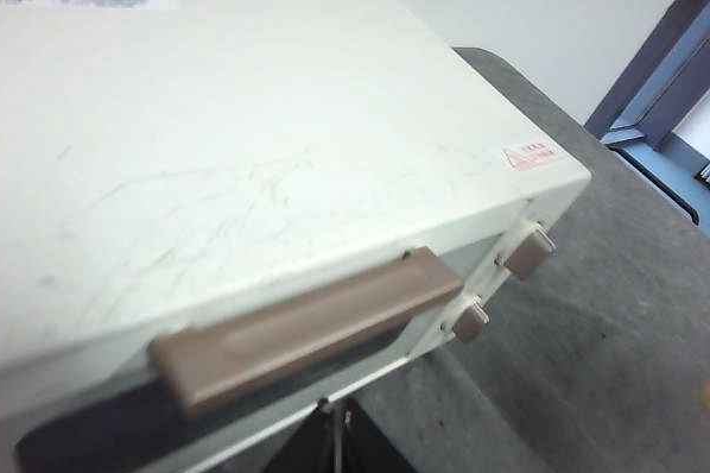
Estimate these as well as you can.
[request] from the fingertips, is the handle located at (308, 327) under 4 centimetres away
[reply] no
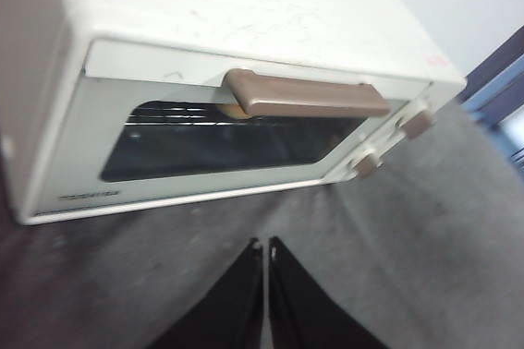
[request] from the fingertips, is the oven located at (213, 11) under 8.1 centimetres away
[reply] no
